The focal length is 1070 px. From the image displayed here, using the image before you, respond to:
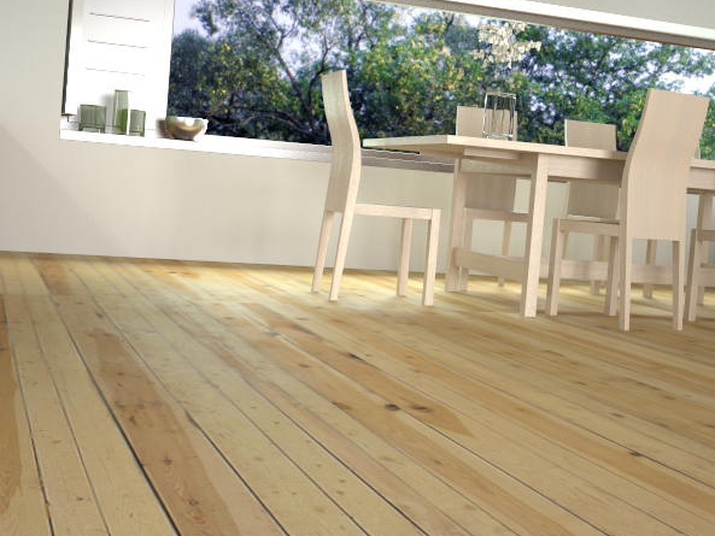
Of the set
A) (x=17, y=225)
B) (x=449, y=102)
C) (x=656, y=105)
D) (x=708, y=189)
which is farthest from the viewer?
(x=449, y=102)

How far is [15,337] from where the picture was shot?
10.2ft

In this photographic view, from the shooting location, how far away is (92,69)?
248 inches

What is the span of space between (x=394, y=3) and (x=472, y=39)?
61cm

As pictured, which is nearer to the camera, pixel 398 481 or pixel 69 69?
pixel 398 481

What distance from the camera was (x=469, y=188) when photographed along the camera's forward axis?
605cm

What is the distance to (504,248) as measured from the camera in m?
6.15

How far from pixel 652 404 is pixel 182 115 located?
4.36 metres

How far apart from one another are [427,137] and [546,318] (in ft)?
3.12

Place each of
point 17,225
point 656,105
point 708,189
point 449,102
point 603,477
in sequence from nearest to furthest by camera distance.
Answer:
point 603,477, point 656,105, point 708,189, point 17,225, point 449,102

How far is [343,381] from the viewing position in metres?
2.84

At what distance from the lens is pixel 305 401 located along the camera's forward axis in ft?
8.33

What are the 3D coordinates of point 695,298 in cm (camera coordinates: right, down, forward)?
(160, 14, 507)

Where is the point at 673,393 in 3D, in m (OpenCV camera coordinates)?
(0.90, 0.36, 3.06)

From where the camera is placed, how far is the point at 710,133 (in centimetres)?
789

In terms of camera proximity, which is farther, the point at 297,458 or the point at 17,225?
the point at 17,225

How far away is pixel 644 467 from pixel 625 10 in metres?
5.47

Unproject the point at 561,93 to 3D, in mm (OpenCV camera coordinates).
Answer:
(1429, -1226, 7437)

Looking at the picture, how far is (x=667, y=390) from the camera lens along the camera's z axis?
122 inches

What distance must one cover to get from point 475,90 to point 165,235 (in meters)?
2.40

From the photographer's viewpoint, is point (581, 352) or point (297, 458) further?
point (581, 352)

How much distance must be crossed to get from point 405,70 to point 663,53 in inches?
79.9

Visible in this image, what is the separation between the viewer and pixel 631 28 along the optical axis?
7531 mm
